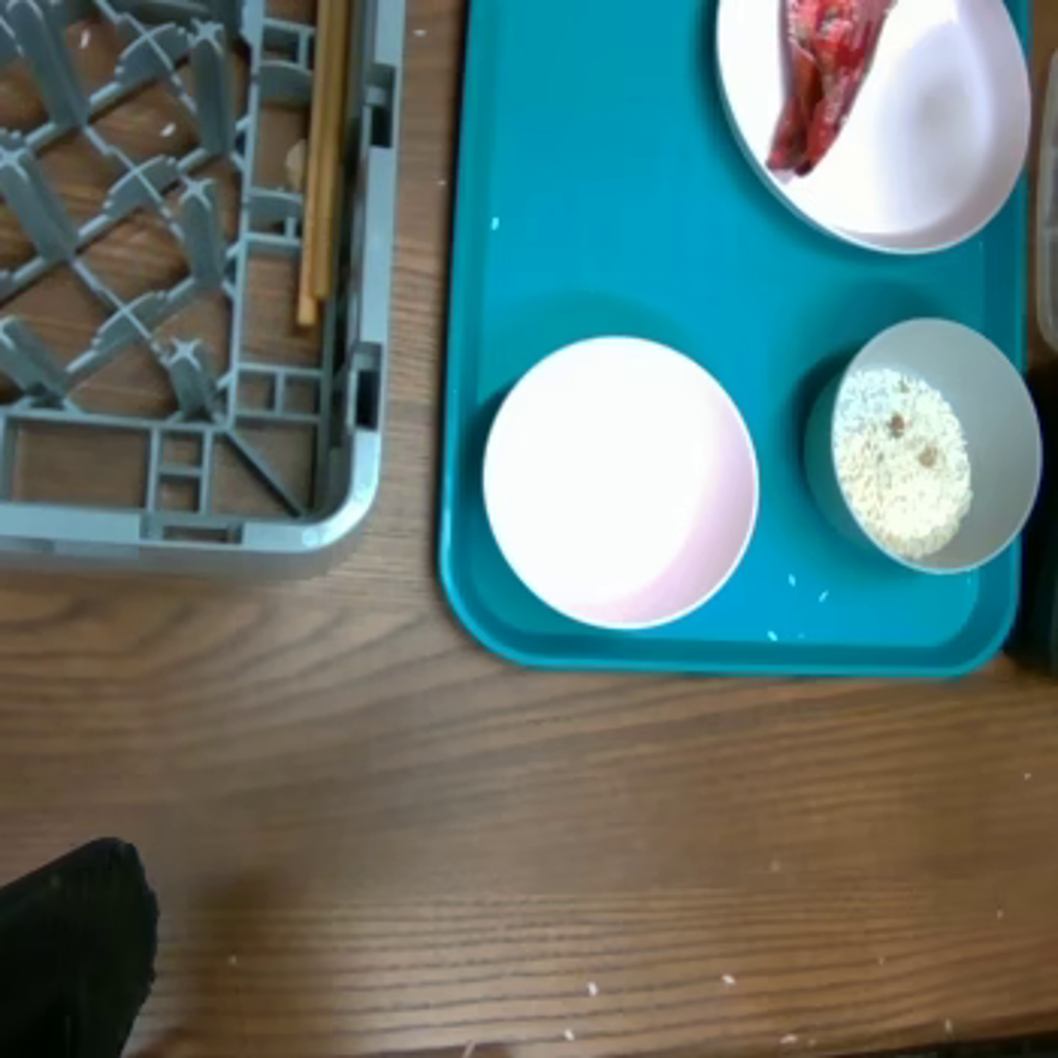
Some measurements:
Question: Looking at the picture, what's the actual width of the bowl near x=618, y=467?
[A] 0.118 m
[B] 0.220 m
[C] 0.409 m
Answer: A

